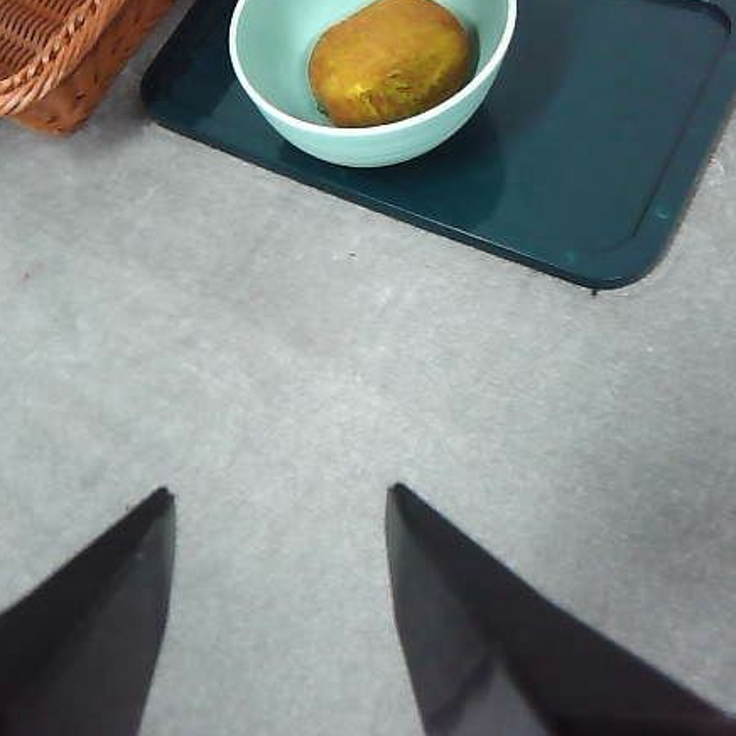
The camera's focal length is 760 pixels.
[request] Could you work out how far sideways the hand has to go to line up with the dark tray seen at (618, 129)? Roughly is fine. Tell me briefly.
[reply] Should be 15cm to the right.
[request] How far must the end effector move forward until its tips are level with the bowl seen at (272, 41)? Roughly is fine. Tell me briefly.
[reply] 27cm from the fingertips.
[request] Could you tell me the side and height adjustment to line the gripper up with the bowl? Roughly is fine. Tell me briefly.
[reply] Just 0cm to the left and 7cm up.
